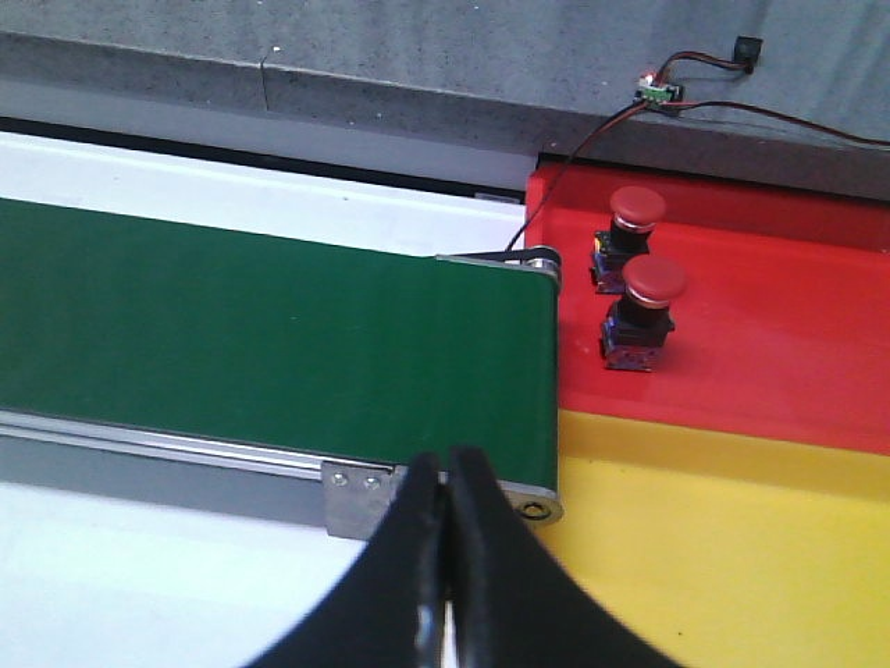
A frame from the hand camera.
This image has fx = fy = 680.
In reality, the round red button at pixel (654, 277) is 0.036 m wide.
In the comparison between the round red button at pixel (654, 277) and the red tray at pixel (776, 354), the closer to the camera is the round red button.
